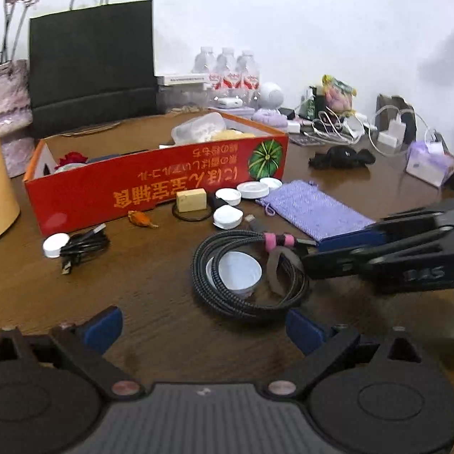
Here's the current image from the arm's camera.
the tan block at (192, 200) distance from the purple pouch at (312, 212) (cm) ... 14
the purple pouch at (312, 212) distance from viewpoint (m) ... 0.29
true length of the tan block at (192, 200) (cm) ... 4
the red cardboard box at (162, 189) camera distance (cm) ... 29
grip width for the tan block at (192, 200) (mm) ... 24
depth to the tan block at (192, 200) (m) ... 0.29
